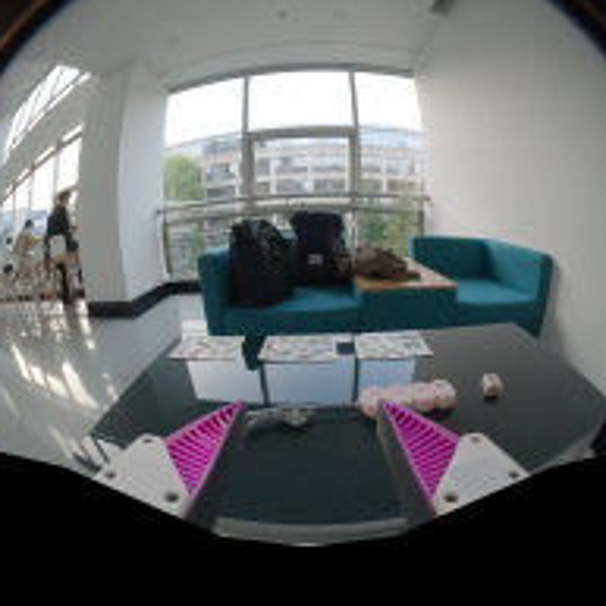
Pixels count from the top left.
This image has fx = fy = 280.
further back: the surface at <416, 208> or the surface at <208, 328>: The surface at <416, 208>
further back: the surface at <375, 265> or the surface at <161, 117>: The surface at <161, 117>
further back: the surface at <488, 221> or the surface at <290, 186>: The surface at <290, 186>
